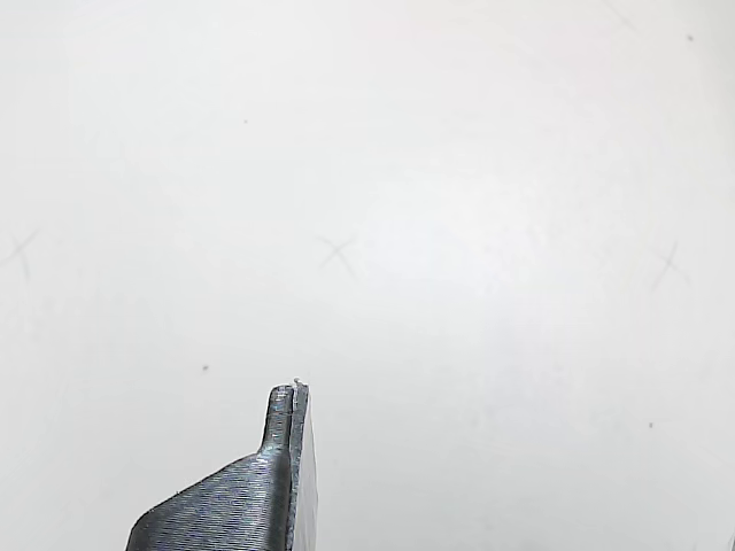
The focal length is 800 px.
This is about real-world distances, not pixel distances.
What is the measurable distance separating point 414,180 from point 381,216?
1.6cm

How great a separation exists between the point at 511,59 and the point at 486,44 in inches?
0.43

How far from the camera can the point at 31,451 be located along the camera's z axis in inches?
8.27

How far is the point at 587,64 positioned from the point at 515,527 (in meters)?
0.17

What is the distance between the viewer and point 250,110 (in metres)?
0.26

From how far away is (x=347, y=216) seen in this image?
244 millimetres

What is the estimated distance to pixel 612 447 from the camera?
0.22m

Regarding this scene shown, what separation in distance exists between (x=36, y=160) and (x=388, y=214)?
125mm

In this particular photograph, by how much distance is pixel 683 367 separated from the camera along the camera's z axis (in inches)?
9.06

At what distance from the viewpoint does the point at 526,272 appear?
0.787 feet

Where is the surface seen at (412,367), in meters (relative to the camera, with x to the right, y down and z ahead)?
(0.007, 0.026, 0.227)

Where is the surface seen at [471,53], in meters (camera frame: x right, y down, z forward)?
(0.029, -0.080, 0.271)

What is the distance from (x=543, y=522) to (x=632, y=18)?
194 millimetres

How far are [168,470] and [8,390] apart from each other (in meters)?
0.06

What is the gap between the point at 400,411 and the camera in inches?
8.75

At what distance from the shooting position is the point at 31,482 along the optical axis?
0.21 meters

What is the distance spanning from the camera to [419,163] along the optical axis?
0.25 meters

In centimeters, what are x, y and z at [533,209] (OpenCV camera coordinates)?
(4.6, -2.2, 24.8)
